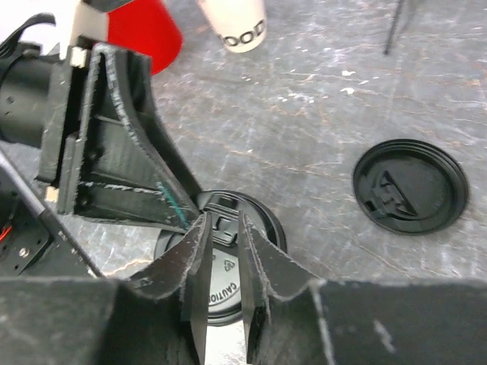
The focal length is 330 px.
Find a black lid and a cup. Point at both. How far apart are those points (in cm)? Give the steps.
Black lid: at (410, 182), depth ≈ 29.8 cm
Cup: at (235, 17), depth ≈ 38.0 cm
Gap in the image plane ≈ 24.9 cm
Depth gap = 38.0 − 29.8 = 8.2 cm
Total distance = √(gap in the image plane² + depth gap²) = √(24.9² + 8.2²) = 26.2 cm
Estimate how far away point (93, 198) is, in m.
0.204
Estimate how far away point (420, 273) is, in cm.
27.2
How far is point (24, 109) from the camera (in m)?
0.190
